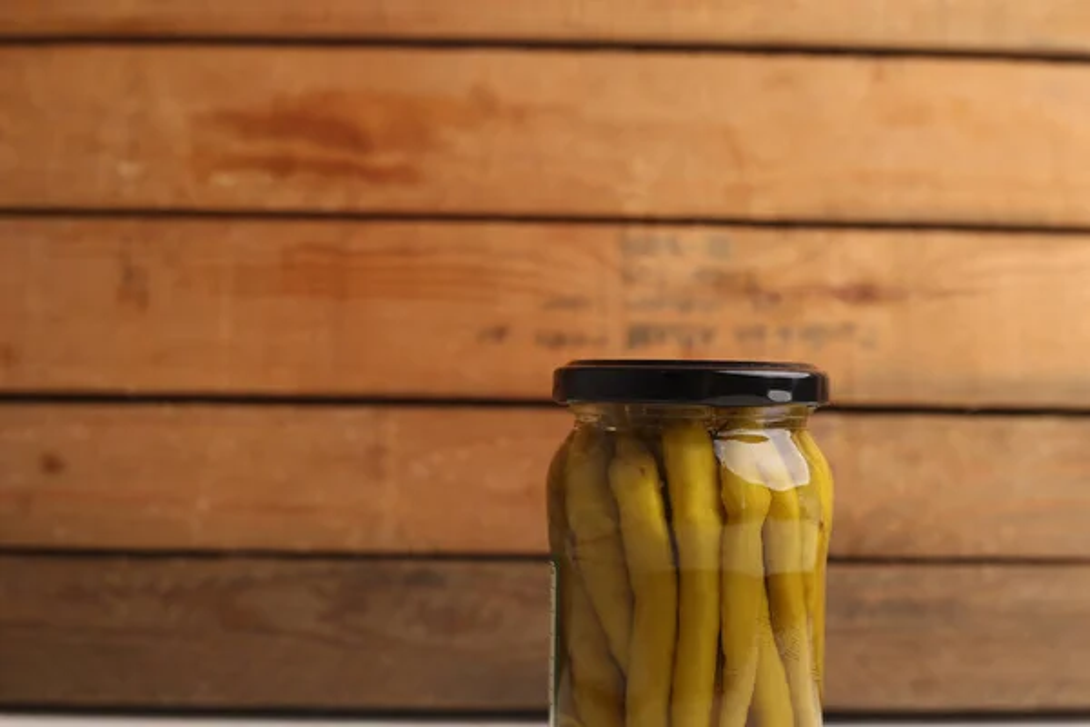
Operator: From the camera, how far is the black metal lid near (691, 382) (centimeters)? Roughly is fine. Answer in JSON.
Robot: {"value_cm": 35}
